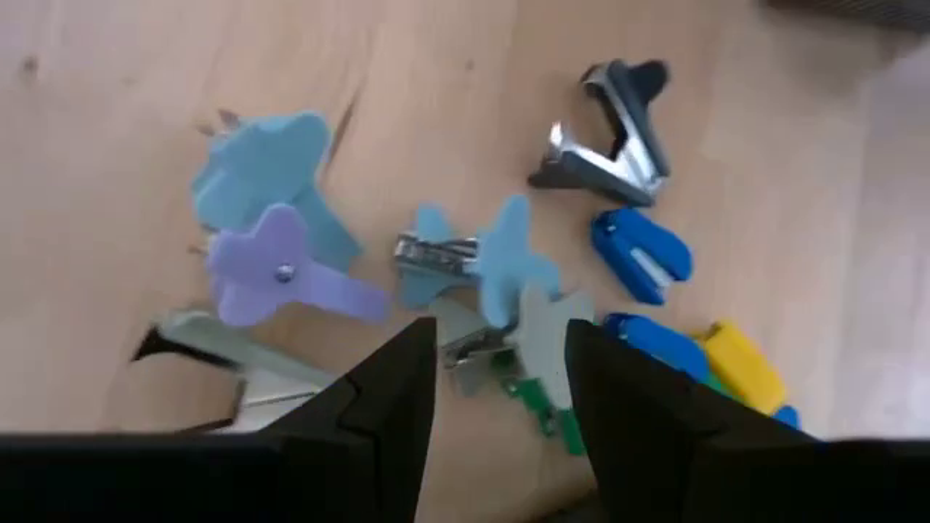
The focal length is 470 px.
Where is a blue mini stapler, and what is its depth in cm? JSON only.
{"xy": [644, 253], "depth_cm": 17.4}
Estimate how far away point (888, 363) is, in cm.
22.8
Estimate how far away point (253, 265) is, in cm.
11.4
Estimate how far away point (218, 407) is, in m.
0.143
